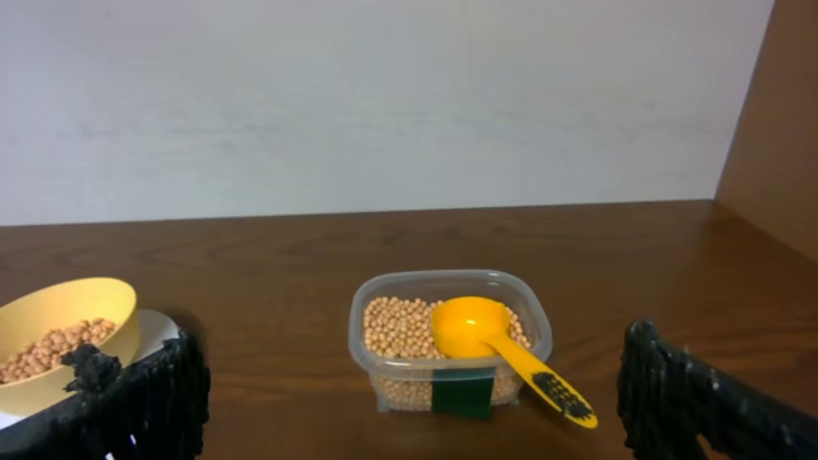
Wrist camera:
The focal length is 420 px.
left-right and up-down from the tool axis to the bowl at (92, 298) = 28.1 cm left, 13.9 cm down
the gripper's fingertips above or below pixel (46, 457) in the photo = Above
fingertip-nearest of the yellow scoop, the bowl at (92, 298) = The yellow scoop
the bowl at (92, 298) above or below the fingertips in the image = Above
